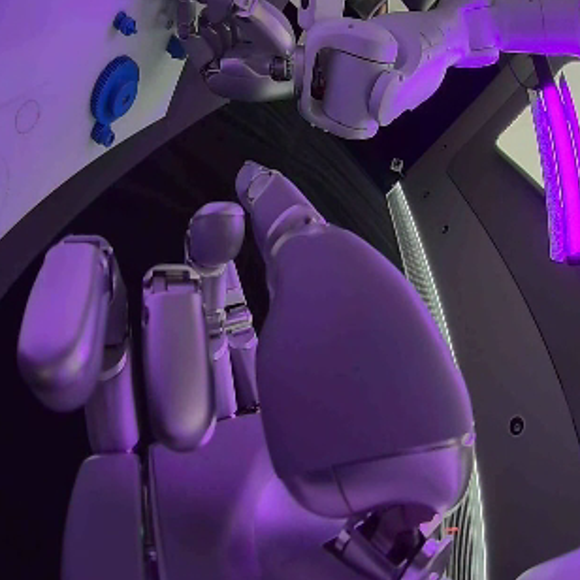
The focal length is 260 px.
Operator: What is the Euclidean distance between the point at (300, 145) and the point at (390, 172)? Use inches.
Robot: I get 61.5 in.
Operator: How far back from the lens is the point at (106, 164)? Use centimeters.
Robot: Estimated at 27.4 cm.
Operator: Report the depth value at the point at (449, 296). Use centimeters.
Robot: 162.9 cm.
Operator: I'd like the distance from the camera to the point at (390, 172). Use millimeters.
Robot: Close to 2860 mm.
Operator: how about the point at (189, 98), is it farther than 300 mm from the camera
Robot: yes
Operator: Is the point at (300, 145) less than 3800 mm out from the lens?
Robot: yes
